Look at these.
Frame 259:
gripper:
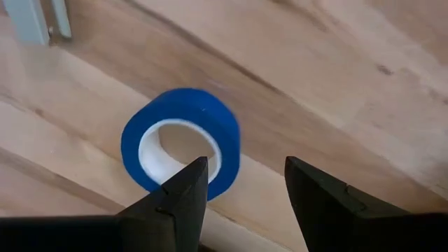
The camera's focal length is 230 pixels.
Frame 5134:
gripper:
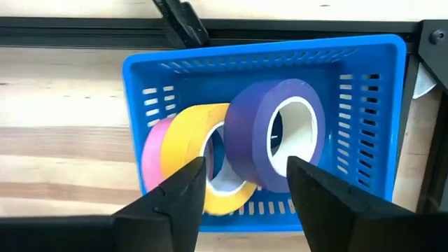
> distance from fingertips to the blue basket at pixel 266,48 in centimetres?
6 cm away.
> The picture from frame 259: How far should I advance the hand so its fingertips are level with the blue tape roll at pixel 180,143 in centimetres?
Roughly 4 cm.
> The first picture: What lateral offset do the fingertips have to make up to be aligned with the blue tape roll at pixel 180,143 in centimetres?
Looks like 4 cm left.
